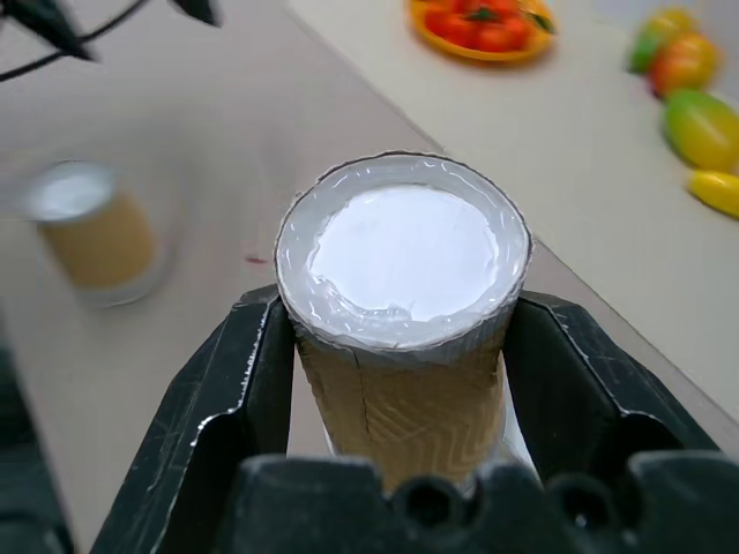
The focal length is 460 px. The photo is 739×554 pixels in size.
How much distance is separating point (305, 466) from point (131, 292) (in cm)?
30.9

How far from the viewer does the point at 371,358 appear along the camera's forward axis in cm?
7.7

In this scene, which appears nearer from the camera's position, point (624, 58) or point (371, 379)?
point (371, 379)

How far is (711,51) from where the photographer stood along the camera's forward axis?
1.686ft

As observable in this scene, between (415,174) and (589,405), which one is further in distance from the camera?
(415,174)

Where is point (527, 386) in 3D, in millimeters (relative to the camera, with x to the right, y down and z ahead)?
(31, 21, 87)

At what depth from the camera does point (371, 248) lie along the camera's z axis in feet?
0.295

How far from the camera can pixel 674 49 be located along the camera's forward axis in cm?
51.9

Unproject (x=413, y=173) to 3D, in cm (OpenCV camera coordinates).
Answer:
(1.1, -2.3, 10.1)

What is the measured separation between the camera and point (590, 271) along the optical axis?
38.8 centimetres

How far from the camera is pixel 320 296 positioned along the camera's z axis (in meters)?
0.083

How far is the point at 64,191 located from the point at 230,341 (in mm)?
266

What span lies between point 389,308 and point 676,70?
60.8 centimetres

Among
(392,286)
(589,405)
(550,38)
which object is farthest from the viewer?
(550,38)

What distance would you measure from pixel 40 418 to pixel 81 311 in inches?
2.99

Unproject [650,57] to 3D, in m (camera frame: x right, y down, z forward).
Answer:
(0.342, -0.263, 0.538)

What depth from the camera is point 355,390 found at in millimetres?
88

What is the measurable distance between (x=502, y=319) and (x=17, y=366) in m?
0.331

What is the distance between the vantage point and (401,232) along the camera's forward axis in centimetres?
9.2

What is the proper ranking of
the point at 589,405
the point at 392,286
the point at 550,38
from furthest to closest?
the point at 550,38
the point at 392,286
the point at 589,405

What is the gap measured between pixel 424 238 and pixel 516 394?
0.037m

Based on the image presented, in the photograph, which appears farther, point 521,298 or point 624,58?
point 624,58

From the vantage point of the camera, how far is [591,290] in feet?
1.241
